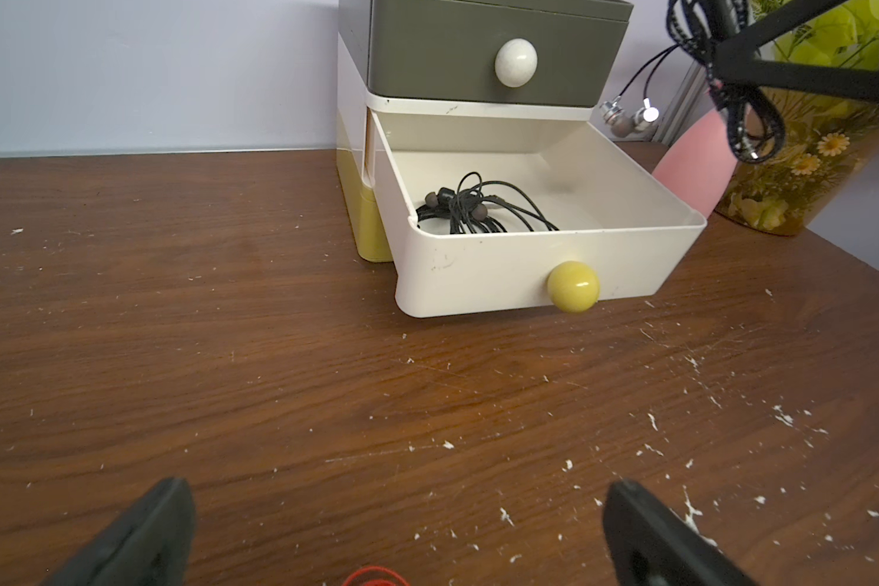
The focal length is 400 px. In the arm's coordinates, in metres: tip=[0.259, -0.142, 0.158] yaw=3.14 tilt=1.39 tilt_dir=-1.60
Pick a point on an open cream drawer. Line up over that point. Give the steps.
Open cream drawer: at (483, 270)
Going straight down, the gripper lands: below the image
Gap right in the image ≈ 0.050 m
Gap up in the image ≈ 0.133 m
Image right, in the arm's axes = (cos(yaw), sin(yaw)) = (cos(3.14), sin(3.14)) = (-1.000, 0.002)
Image up, in the arm's axes = (-sin(yaw), cos(yaw)) = (-0.002, -1.000)
Move = gap right × image right + gap up × image up = 0.050 × (-1.000, 0.002) + 0.133 × (-0.002, -1.000) = (-0.050, -0.133) m
Target = tip + move = (0.259, -0.142) + (-0.050, -0.133) = (0.209, -0.275) m
Length of the move = √((-0.050)² + (-0.133)²) = 0.142 m
Lined up already (within 0.02 m)? 0.142 ≥ 0.02, so no
